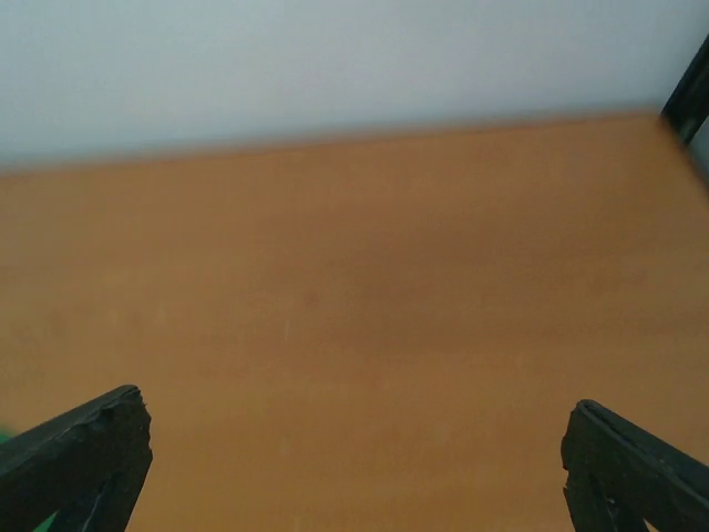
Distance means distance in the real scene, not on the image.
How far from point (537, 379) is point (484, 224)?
129 mm

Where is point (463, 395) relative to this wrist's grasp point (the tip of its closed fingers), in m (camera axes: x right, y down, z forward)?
(0.070, 0.053, 0.188)

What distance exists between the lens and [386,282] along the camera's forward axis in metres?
0.332

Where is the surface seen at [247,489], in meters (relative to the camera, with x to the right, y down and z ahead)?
(-0.065, 0.138, 0.264)

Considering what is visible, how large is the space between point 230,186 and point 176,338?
0.490ft

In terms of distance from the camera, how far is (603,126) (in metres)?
0.402

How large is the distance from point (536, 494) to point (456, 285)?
0.472ft

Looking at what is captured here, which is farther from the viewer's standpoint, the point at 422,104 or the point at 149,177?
the point at 422,104

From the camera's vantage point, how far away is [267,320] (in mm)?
323

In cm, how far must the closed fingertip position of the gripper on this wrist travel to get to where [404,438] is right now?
19.5

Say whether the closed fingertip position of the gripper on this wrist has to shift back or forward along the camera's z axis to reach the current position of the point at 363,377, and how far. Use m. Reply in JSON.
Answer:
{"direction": "forward", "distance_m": 0.199}

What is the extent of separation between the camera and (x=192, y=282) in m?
0.347

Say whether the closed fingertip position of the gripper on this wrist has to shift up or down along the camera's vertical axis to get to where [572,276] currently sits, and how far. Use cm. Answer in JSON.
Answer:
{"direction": "up", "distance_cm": 2.3}

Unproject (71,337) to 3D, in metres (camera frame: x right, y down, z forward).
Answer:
(-0.217, 0.056, 0.329)

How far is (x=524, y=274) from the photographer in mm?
326

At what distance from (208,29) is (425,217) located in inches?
9.91

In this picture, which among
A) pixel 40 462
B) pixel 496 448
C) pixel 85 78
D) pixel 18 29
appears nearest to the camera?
pixel 40 462

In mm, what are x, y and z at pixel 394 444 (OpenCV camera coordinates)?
(26, 113, 271)

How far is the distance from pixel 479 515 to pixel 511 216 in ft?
0.724

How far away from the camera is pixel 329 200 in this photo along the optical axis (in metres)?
0.380

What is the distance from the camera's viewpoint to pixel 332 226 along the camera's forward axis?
1.195 feet

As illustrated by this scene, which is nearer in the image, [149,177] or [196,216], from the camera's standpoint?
[196,216]

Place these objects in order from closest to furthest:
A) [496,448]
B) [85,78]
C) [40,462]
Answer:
[40,462], [496,448], [85,78]

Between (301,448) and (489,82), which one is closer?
(301,448)

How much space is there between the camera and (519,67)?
0.423 meters

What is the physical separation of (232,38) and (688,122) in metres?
0.447

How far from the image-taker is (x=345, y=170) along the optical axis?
0.398 metres
